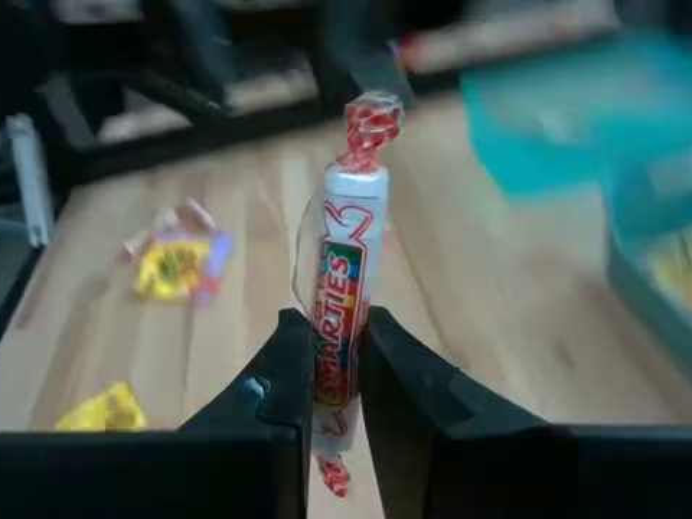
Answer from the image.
- the spot at (104, 191) camera range: 556 mm
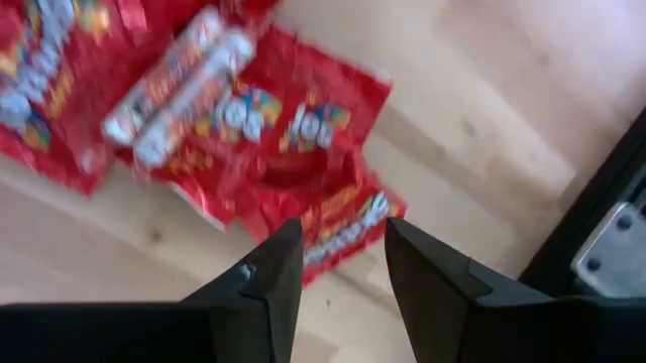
- the spot at (255, 32) camera range: 134 mm
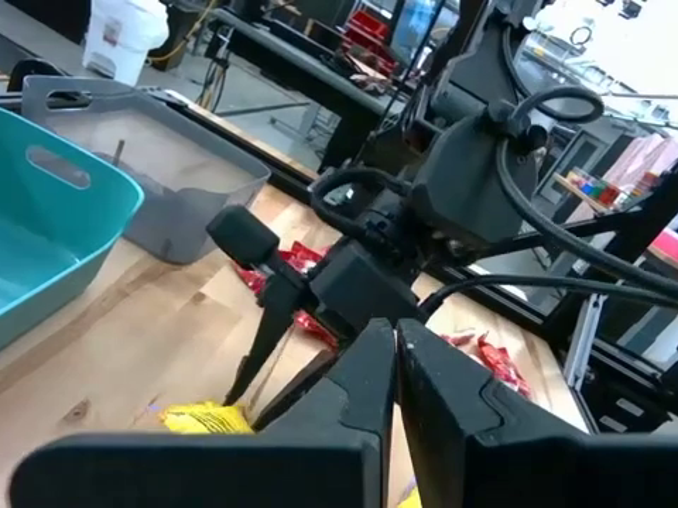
- the spot at (130, 26) camera range: 3264 mm
